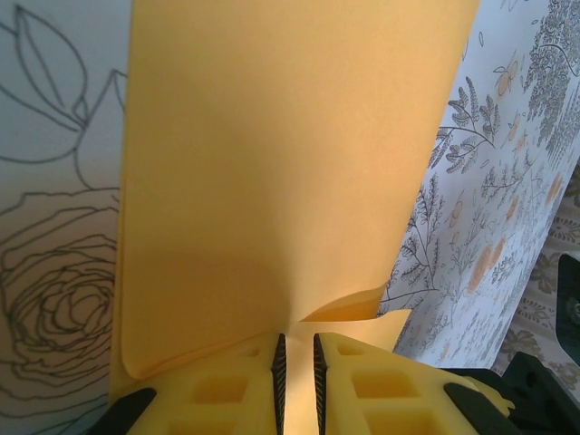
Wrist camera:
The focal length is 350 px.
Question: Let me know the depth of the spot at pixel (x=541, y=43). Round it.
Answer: Around 18 cm

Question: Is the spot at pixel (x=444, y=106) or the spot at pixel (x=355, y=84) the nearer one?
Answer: The spot at pixel (x=355, y=84)

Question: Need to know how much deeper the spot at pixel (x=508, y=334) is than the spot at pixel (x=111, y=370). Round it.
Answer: Around 53 cm

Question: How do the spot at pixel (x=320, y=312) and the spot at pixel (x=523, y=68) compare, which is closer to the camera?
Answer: The spot at pixel (x=320, y=312)

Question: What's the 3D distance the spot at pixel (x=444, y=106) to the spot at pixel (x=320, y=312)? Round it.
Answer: Around 8 cm

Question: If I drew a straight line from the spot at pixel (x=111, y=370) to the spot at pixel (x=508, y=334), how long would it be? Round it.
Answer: Around 68 cm

